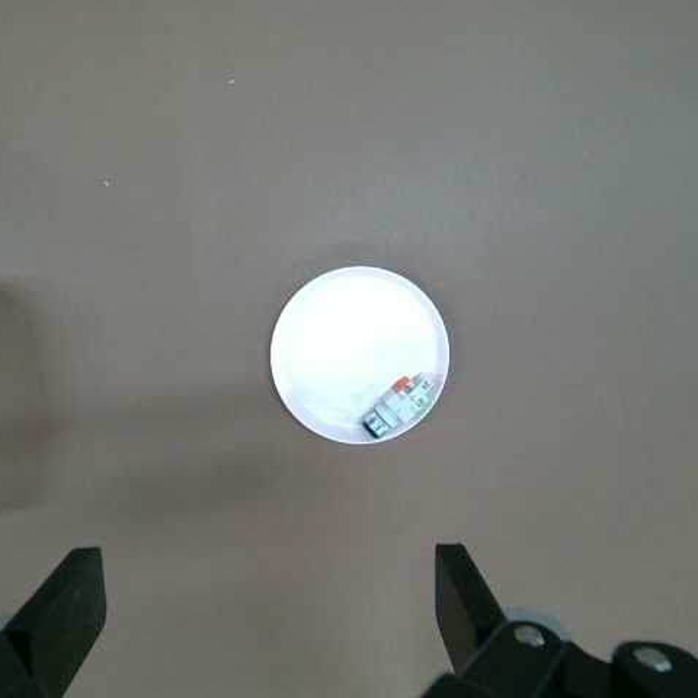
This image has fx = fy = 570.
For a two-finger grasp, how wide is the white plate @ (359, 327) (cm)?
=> Something like 18 cm.
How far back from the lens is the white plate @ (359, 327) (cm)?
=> It's 59 cm away.
